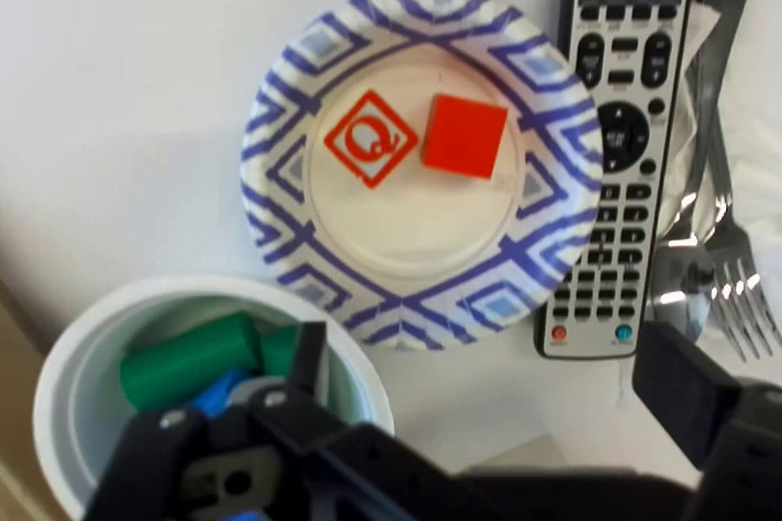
Does the plain red block at pixel 466,137 measure less than 5.5 cm from side to side?
yes
Please report the distance between the lens and the plain red block at pixel 466,137. In centimetres, please.
Somewhere near 24.6 cm.
